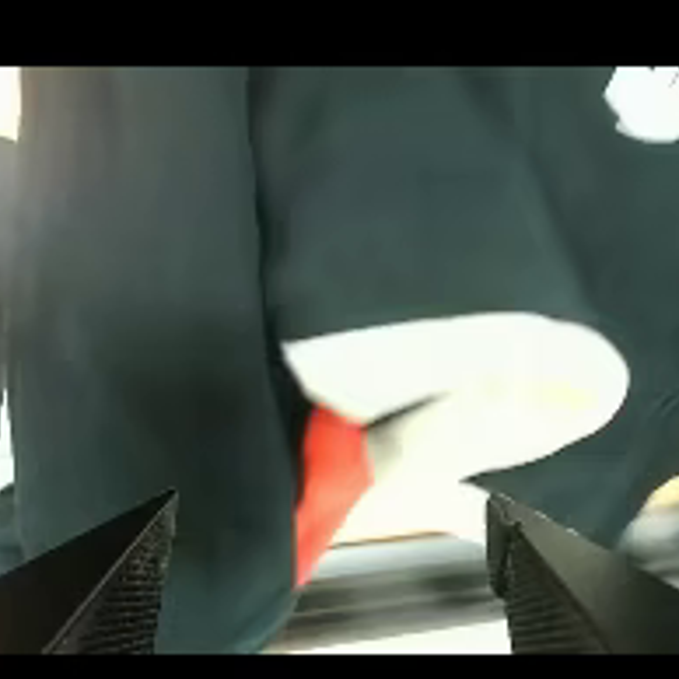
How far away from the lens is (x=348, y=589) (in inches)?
12.83

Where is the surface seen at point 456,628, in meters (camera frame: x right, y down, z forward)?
(0.048, 0.119, 0.343)

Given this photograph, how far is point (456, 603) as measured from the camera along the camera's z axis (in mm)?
342

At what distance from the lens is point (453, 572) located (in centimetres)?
33.7

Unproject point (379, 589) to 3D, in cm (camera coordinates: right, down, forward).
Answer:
(1.6, 9.9, 33.0)

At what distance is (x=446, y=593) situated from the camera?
33.9cm

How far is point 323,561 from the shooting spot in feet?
1.051

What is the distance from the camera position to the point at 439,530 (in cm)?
32.7

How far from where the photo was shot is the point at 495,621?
348mm

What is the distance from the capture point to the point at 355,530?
1.050 feet

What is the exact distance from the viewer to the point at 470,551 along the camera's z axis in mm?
337
